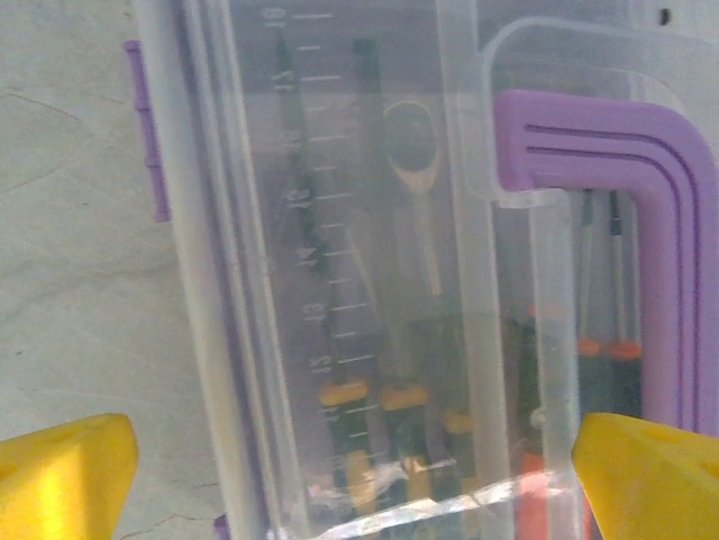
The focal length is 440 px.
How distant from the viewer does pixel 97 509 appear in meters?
0.08

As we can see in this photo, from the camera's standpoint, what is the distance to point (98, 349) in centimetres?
19.3

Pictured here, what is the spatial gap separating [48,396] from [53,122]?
0.12 m

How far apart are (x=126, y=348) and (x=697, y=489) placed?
0.20 meters

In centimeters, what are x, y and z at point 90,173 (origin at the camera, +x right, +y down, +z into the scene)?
(-11.0, -4.1, 18.4)

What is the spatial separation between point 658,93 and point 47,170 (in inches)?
11.20

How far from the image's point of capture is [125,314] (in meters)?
0.19

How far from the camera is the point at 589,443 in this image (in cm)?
8.9

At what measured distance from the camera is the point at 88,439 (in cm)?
7.8

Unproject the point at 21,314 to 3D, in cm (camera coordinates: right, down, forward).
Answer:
(-14.1, 1.8, 18.5)

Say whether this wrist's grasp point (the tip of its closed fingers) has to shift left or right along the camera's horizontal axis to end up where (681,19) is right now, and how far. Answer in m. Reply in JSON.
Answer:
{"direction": "right", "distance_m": 0.160}

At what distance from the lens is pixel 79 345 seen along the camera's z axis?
19.1cm

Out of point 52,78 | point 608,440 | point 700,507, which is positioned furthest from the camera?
point 52,78

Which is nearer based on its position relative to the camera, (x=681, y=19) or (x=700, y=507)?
(x=700, y=507)

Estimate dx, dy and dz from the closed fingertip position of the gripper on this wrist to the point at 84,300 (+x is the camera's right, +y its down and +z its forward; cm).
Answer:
(-11.7, -2.2, 9.7)

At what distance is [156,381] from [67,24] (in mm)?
153

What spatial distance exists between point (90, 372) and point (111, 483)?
0.423 feet

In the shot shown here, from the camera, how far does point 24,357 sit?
188mm

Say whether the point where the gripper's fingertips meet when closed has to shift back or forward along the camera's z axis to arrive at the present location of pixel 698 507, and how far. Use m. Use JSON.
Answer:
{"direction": "back", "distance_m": 0.030}

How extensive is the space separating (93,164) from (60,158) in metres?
0.01

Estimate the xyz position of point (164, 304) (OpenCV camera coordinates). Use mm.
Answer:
(-84, 15, 196)

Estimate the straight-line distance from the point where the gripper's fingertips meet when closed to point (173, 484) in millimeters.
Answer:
157

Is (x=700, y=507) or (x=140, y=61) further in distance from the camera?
(x=140, y=61)

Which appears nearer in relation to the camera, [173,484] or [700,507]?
[700,507]

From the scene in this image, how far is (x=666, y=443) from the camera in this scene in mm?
75

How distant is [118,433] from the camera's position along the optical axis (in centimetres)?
8.7

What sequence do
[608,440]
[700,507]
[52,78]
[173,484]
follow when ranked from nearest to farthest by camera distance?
[700,507]
[608,440]
[52,78]
[173,484]
